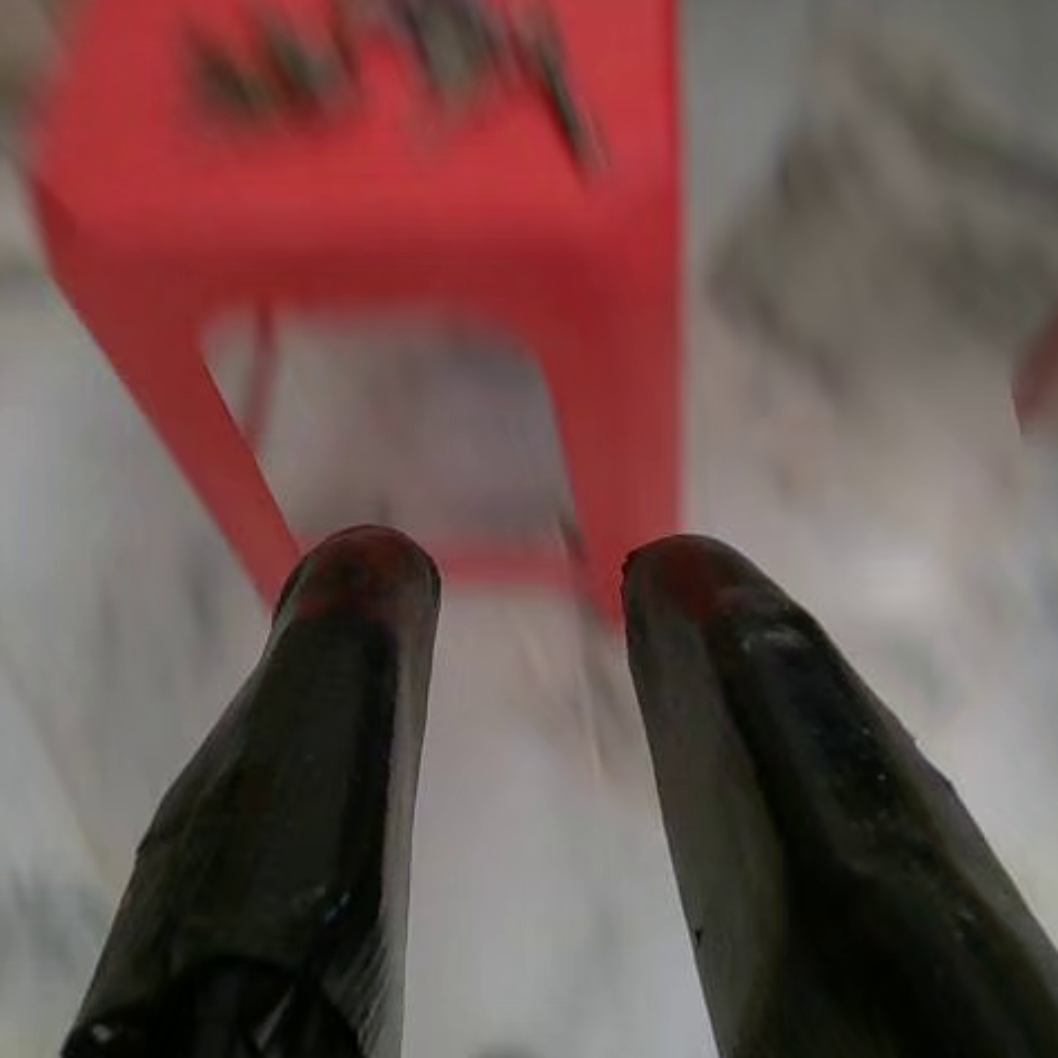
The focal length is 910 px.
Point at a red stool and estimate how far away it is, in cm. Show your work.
Pixel: (179, 217)
Edges: (72, 302), (676, 302)
Size in pixels = 676 - 72 = 604 px
True size: about 24.9 cm
Distance = focal length * true size / size in pixels = 910 * 24.9 / 604 = 37.5 cm
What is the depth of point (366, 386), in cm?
84.2
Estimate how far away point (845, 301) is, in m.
0.83
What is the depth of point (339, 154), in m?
0.34
